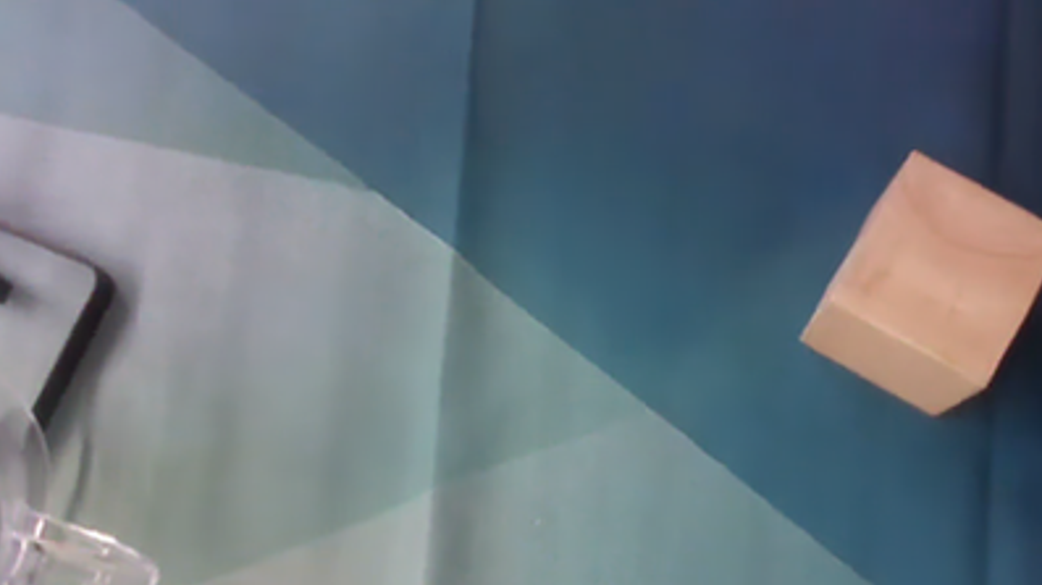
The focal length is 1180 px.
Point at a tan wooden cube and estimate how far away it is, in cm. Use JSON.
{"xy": [946, 268], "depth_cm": 39.0}
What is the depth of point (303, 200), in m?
0.45
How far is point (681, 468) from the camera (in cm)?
44.0
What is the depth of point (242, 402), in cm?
43.5
